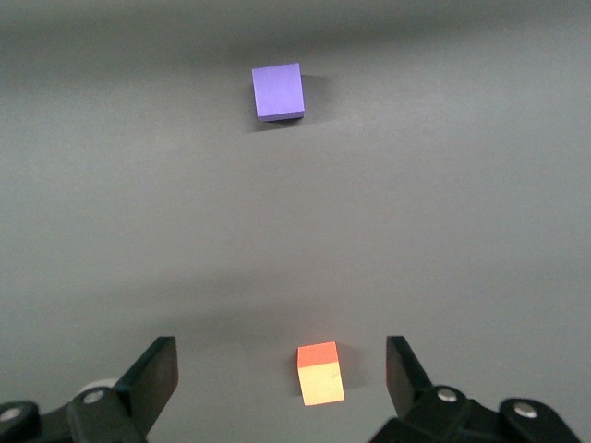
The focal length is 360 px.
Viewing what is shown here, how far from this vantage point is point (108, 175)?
0.536 m

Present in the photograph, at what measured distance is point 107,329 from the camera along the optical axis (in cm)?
57.5

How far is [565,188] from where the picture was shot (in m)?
0.531

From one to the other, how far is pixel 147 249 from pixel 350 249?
315mm

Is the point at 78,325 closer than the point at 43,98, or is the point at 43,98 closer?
the point at 43,98

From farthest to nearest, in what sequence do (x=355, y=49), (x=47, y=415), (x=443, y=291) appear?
(x=443, y=291) → (x=355, y=49) → (x=47, y=415)

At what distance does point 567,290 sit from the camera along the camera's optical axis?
55.6cm

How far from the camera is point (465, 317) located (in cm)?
56.5

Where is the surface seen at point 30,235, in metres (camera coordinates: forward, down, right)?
(0.551, 0.020, -0.416)

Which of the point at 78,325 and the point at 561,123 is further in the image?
the point at 78,325

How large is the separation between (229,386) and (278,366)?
0.293 ft

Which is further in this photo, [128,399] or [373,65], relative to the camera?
[373,65]

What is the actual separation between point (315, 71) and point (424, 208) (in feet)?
0.843

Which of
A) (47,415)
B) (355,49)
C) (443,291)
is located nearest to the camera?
(47,415)

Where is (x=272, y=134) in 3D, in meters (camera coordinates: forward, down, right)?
(0.524, -0.130, -0.037)

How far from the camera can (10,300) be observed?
569 millimetres

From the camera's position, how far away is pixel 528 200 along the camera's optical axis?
0.535 metres

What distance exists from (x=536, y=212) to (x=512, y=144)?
111 mm

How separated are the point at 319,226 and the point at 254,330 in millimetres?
198

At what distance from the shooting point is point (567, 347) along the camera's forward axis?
0.571 meters

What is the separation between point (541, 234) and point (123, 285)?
655mm

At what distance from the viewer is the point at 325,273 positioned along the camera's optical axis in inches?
21.90

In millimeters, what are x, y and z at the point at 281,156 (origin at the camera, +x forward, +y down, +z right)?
(529, -98, -25)
